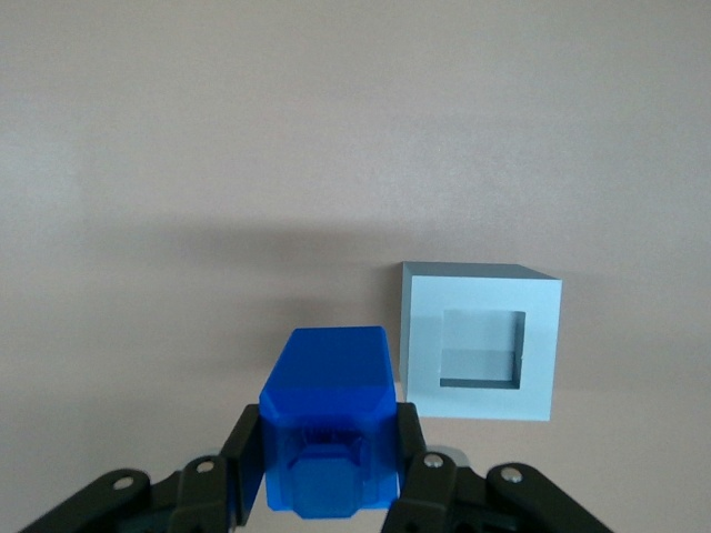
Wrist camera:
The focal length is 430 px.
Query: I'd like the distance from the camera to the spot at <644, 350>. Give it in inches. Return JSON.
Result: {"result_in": 13.5}
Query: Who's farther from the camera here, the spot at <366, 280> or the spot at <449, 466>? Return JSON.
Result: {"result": "spot at <366, 280>"}
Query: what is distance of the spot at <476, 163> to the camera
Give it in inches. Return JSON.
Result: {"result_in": 12.9}
